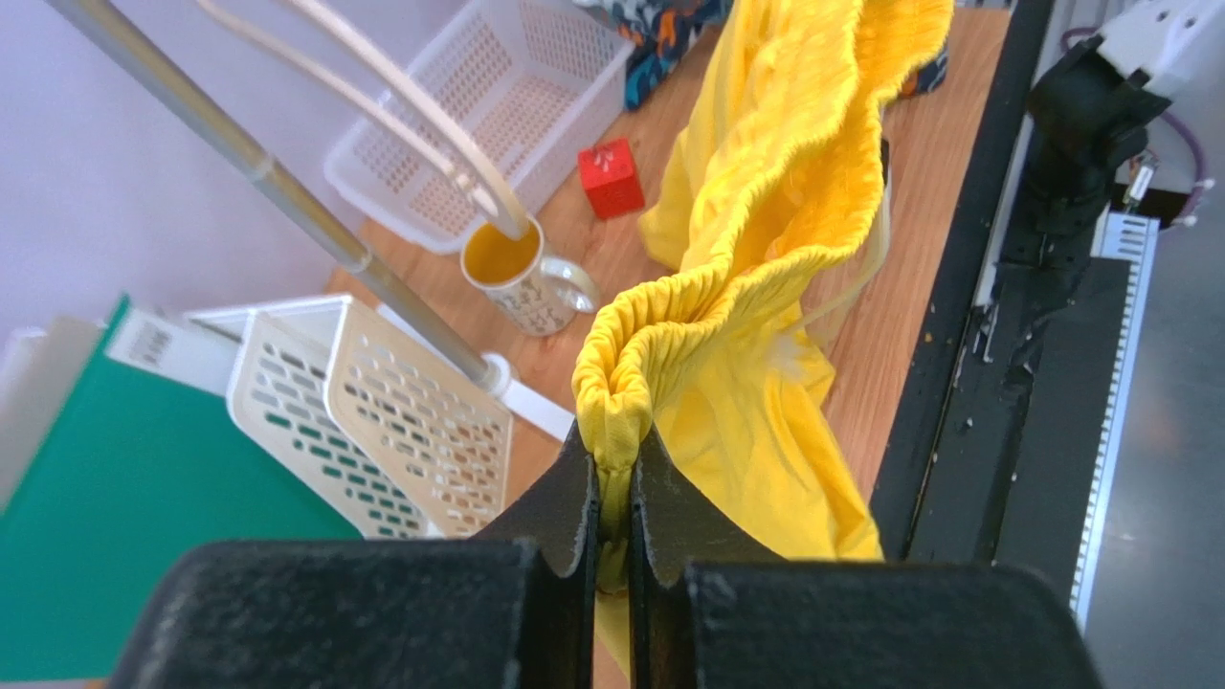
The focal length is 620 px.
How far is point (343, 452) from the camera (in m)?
0.52
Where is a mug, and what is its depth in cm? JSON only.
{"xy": [538, 285], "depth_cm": 61.2}
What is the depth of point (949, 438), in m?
0.54
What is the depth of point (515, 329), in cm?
71.2
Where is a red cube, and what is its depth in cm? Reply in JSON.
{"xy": [606, 161], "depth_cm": 69.3}
